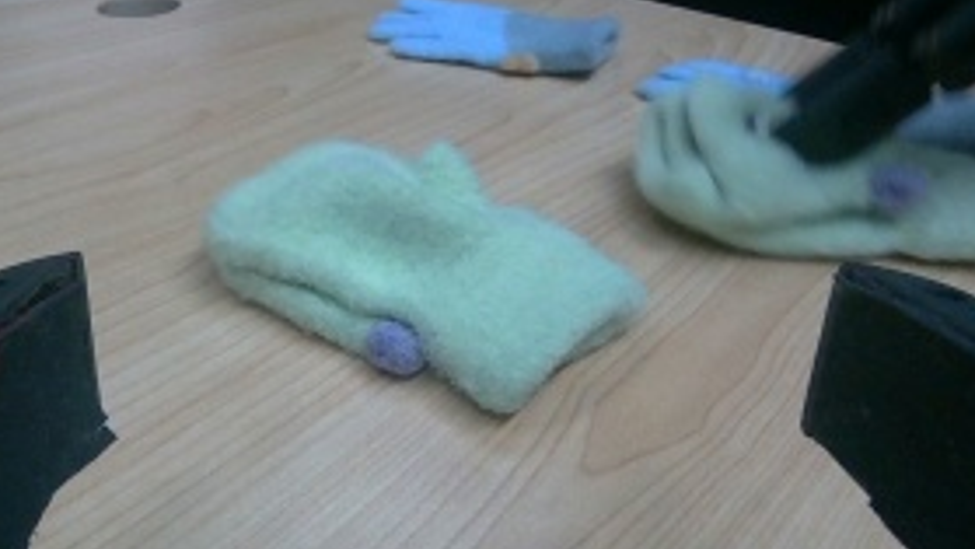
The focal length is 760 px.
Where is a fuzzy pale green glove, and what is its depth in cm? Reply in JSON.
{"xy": [361, 239], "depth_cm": 21.0}
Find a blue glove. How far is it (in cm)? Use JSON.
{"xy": [501, 40], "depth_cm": 38.7}
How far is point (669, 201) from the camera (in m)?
0.244
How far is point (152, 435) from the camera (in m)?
0.174
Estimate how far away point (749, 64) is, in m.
0.398
